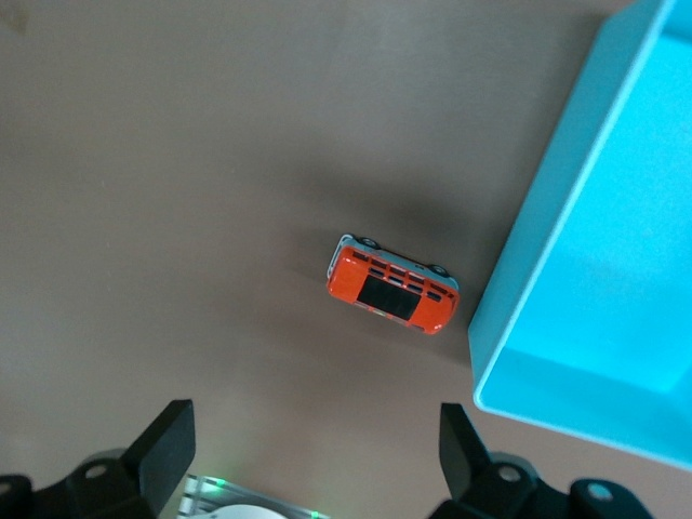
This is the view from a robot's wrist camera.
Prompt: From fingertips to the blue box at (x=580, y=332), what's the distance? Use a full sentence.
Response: The blue box at (x=580, y=332) sits 34.0 cm from the gripper's fingertips.

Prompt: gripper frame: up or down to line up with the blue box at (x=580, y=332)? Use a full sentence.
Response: To aim directly at the blue box at (x=580, y=332), the end effector must shift, in its own frame, down.

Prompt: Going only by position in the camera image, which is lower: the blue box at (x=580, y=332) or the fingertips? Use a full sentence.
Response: In the camera image, the fingertips appear lower than the blue box at (x=580, y=332).

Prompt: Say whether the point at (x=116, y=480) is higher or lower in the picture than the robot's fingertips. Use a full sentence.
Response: In the picture, the point at (x=116, y=480) appears lower than the robot's fingertips.

